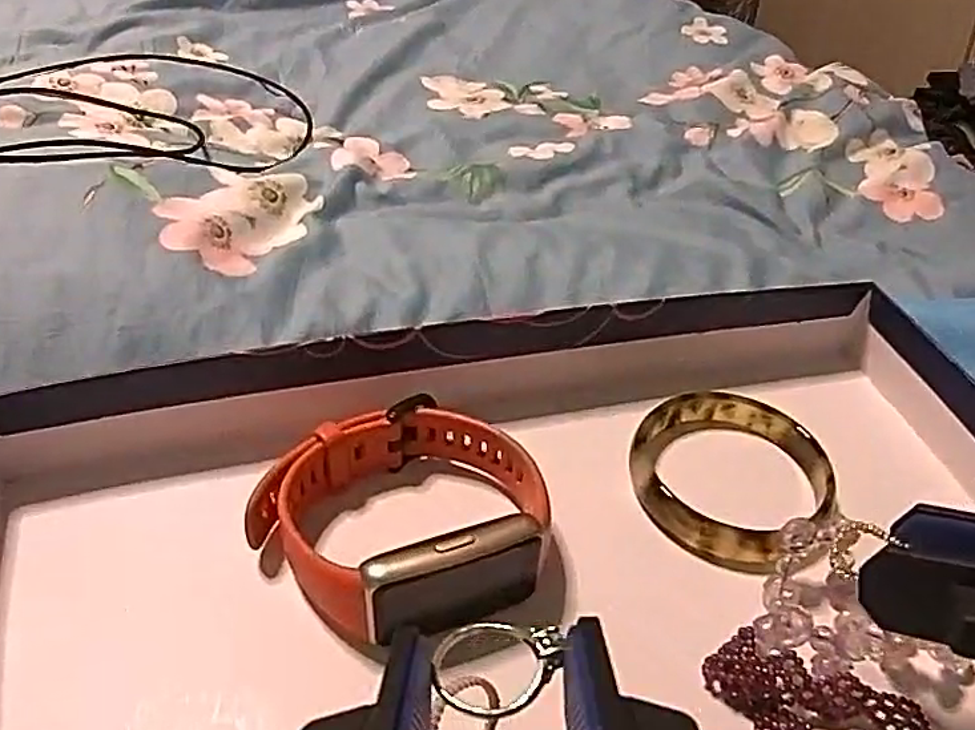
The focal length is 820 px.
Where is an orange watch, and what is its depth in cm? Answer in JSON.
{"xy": [462, 576], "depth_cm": 17.8}
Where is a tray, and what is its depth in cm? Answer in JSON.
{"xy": [115, 666], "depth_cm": 17.1}
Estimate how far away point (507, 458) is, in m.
0.21
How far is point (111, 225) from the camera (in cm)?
41.2
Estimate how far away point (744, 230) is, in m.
0.59
